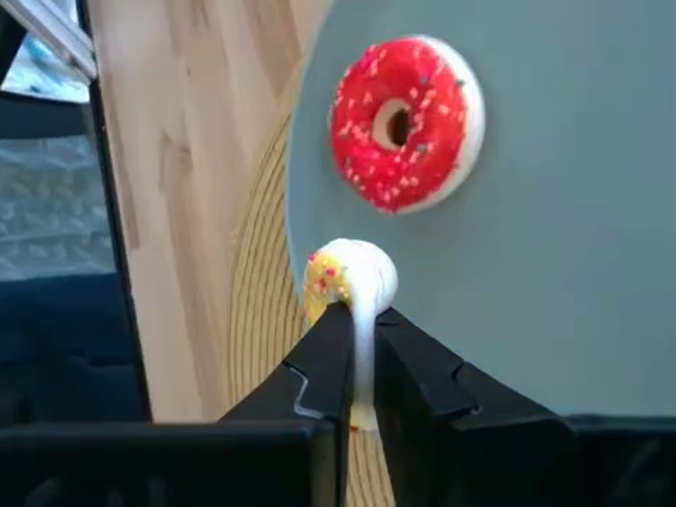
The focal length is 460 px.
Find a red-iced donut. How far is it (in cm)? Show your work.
Pixel: (406, 117)
Opposite edges: (387, 43), (428, 205)
Span in pixels = √((428 - 387)² + (205 - 43)²) = 167 px
True span ≈ 4.7 cm
Distance from the camera = focal length · true span / span in pixels = 460 · 4.7 / 167 = 12.9 cm
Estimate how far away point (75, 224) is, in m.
1.798
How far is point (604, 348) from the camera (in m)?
0.111
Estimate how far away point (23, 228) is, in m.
1.695
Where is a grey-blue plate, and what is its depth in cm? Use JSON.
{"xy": [587, 266], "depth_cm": 11.1}
